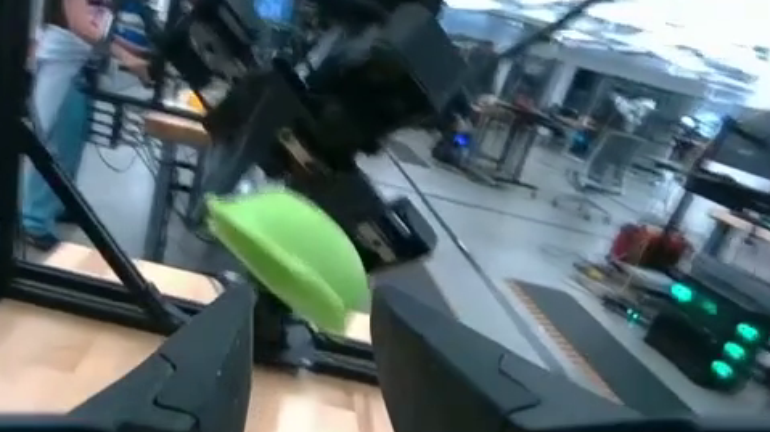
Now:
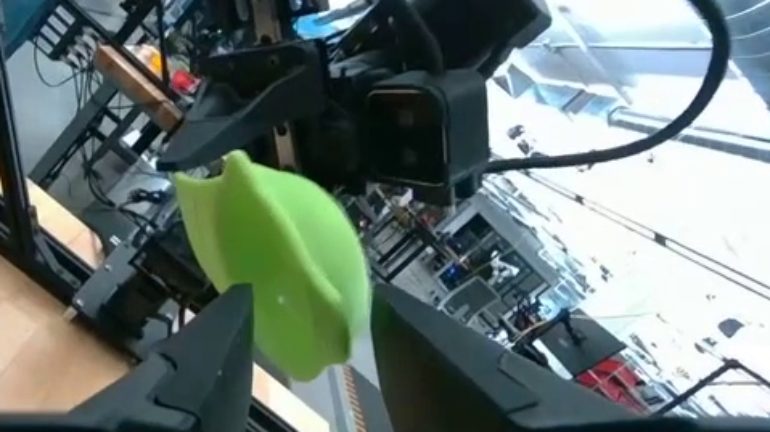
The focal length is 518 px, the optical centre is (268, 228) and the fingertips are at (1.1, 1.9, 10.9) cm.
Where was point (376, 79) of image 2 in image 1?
[340, 56]
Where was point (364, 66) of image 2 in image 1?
[326, 50]
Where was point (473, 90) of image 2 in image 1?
[418, 26]
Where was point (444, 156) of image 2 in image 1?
[423, 91]
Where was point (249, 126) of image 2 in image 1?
[256, 147]
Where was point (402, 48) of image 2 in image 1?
[351, 15]
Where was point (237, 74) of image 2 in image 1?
[226, 116]
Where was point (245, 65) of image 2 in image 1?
[228, 107]
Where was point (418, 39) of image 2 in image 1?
[355, 6]
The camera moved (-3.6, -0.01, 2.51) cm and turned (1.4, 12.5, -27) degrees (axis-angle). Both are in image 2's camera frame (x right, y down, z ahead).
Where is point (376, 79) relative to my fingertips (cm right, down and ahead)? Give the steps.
Same point in image 1: (340, 56)
Lens distortion: small
With the camera's turn undone = (340, 56) rotated by (-1.4, -12.5, 27) degrees = (296, 97)
Shift in x = 296 - 376 = -80 px
Pixels from centre = 296 - 268 = 28 px
Depth = (focal length * move right - pixels from centre * move ahead) / shift = (518 * (-3.6) - 28 * 2.51) / (-80) = (-1864.8 - 70.28) / (-80) = -1935.08 / (-80) = 24.2 cm
Right of the camera = (x - centre x) * depth / focal length = (376 - 268) * 24.2 / 518 = 5.0 cm
Down from the camera = (y - centre y) * depth / focal length = (79 - 228) * 24.2 / 518 = -7.0 cm
From the fingertips = (right, down, depth) - fingertips = (5.0, -7.0, 24.2) - (1.1, 1.9, 10.9) = (3.9, -8.9, 13.3) cm
If I closed now, would that point be between the fingertips? no
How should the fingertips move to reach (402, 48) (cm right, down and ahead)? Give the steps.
Same point in image 1: (351, 15)
Lens distortion: small
With the camera's turn undone = (351, 15) rotated by (-1.4, -12.5, 27) degrees = (322, 68)
Shift in x = 322 - 402 = -80 px
Pixels from centre = 322 - 268 = 54 px
Depth = (focal length * move right - pixels from centre * move ahead) / shift = (518 * (-3.6) - 54 * 2.51) / (-80) = (-1864.8 - 135.54) / (-80) = -2000.34 / (-80) = 25.0 cm
Right of the camera = (x - centre x) * depth / focal length = (402 - 268) * 25.0 / 518 = 6.5 cm
Down from the camera = (y - centre y) * depth / focal length = (48 - 228) * 25.0 / 518 = -8.7 cm
From the fingertips = (right, down, depth) - fingertips = (6.5, -8.7, 25.0) - (1.1, 1.9, 10.9) = (5.4, -10.6, 14.1) cm
If I closed now, would that point be between the fingertips? no
